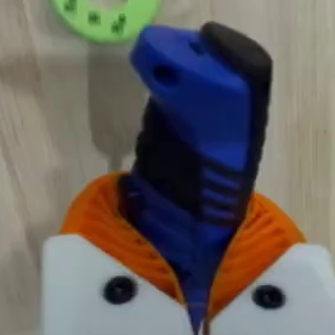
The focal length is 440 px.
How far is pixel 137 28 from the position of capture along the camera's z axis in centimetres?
36.1

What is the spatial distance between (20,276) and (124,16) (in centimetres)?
24.8

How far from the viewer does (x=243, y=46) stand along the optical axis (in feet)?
0.50

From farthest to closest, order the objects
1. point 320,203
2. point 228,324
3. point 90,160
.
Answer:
point 320,203 → point 90,160 → point 228,324

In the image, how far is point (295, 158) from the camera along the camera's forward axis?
0.46m

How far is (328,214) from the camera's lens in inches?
19.51

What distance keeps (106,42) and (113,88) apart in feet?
0.13

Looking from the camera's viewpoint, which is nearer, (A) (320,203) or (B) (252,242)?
(B) (252,242)

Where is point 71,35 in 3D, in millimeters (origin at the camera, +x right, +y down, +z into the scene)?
(-78, -107, 367)

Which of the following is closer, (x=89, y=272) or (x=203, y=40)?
(x=89, y=272)

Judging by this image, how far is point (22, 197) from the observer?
1.288ft

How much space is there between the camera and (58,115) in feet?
1.25

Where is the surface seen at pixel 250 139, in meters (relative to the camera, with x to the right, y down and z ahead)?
(0.028, -0.010, 0.150)

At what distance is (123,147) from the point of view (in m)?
0.41

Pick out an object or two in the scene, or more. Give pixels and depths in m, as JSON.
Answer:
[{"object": "blue screwdriver", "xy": [200, 98], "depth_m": 0.144}]

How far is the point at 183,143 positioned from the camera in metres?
0.15

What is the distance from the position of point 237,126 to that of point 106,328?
75 mm

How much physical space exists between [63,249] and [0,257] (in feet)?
0.96
